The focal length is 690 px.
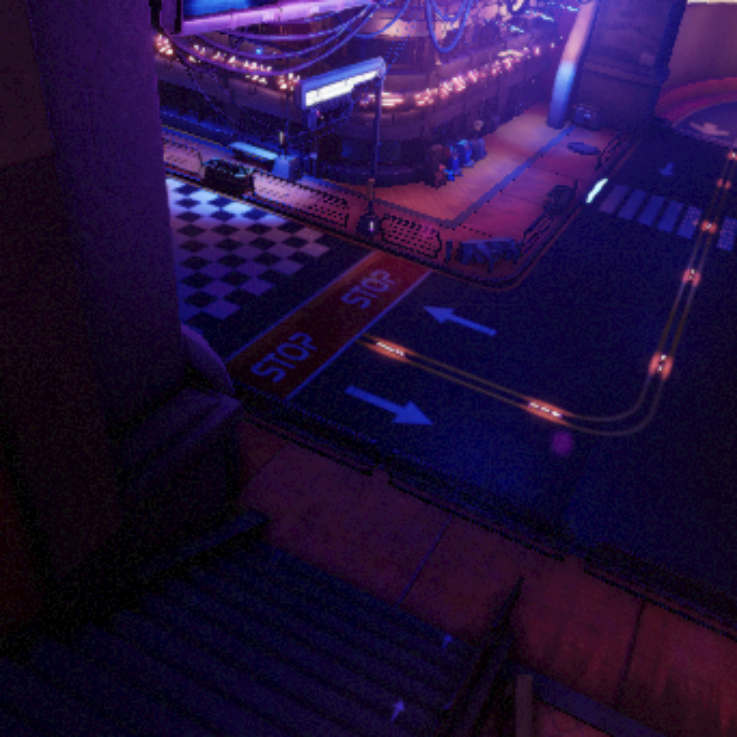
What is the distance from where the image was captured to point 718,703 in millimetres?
14013

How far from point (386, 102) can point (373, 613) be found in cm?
2290

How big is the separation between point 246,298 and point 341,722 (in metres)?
16.3

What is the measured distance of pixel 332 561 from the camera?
1662 cm

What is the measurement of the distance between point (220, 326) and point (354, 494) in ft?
28.3

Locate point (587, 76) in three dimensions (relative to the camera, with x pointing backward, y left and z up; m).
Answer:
(-44.15, -15.01, 20.05)

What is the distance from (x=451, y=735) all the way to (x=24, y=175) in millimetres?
10129

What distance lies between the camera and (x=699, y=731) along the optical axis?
44.6 ft

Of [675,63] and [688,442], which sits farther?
[675,63]

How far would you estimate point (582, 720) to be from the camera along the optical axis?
44.9ft

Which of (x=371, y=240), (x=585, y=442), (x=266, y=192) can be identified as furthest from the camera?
(x=266, y=192)

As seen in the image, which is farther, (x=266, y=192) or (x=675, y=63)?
(x=675, y=63)

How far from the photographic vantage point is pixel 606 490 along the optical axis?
18868 mm

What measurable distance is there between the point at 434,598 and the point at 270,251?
16631mm

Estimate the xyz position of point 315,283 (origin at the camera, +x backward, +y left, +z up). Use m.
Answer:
(-26.51, 1.79, 3.28)

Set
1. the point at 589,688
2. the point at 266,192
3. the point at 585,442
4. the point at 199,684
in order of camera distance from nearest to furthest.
the point at 199,684 → the point at 589,688 → the point at 585,442 → the point at 266,192

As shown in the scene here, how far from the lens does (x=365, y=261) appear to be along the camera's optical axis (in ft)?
92.1

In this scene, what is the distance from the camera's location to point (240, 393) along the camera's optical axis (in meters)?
19.7

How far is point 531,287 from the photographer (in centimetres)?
2740

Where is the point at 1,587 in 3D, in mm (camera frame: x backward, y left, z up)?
(-10858, 4952, -2980)

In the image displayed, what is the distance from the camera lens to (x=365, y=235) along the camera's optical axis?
2941cm

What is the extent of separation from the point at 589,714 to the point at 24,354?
1203 centimetres

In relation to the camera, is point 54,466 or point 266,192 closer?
point 54,466
